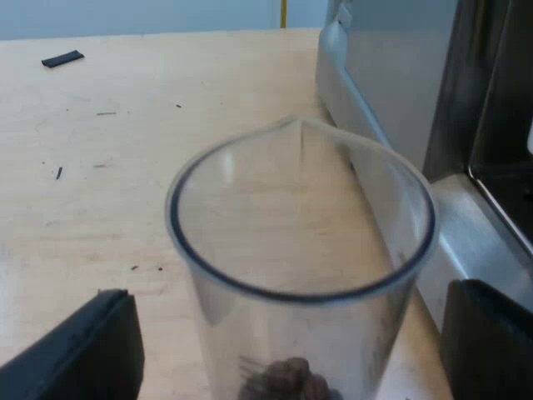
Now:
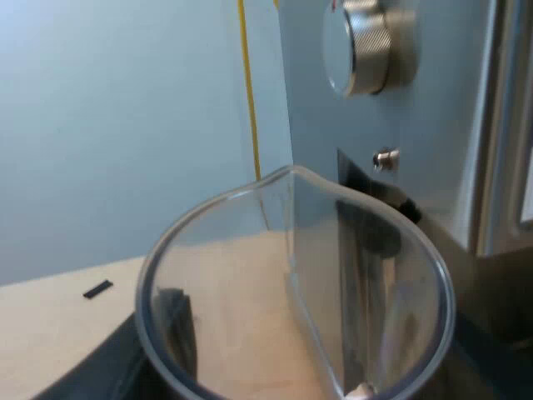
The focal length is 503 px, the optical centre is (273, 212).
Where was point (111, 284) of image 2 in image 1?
[81, 56]
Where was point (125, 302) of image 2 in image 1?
[95, 77]
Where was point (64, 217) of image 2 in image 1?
[48, 18]
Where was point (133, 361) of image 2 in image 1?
on the gripper
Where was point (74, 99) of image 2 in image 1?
out of view
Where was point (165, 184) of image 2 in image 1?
out of view
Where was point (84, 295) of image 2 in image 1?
[44, 63]
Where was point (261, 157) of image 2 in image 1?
out of view
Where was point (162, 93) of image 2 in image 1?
out of view
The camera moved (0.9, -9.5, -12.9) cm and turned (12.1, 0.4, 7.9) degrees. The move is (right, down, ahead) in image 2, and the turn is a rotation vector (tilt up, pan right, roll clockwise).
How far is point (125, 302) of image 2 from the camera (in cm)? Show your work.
Match in image 1: (95, 77)
Lens distortion: small
Corrected for the turn = (95, 77) rotated by (-12.1, -0.4, -7.9) degrees = (87, 211)
Shift in y = 211 - 302 = -91 px
Pixels from centre = 211 - 212 = -1 px
Depth = (focal length * move down - pixels from centre * move ahead) / shift = (503 * (-9.5) - (-1) * (-12.9)) / (-91) = (-4778.5 - 12.9) / (-91) = -4791.4 / (-91) = 52.7 cm
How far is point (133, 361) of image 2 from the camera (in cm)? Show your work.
Match in image 1: it moves with the camera, so can't triangulate
Estimated depth: about 8.5 cm
